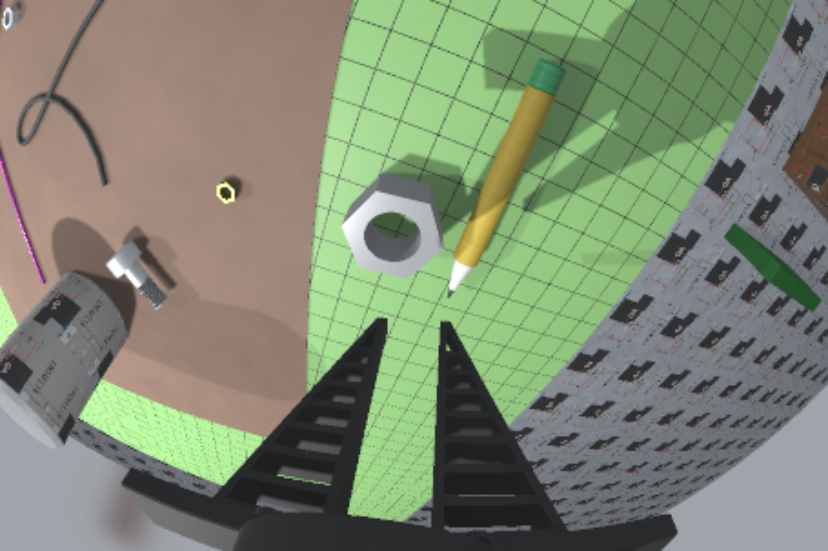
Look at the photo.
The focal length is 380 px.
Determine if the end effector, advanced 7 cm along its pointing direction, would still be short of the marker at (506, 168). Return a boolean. False
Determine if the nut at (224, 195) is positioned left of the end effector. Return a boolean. True
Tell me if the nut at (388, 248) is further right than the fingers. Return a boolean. False
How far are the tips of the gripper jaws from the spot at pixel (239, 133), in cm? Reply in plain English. Estimated at 11.5 cm.
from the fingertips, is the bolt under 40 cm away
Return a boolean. True
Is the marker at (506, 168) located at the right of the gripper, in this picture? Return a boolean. True
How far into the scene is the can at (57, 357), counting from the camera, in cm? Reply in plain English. Depth: 13.9 cm.
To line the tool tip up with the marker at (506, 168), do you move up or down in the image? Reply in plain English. Shift up, then it points at the marker at (506, 168).
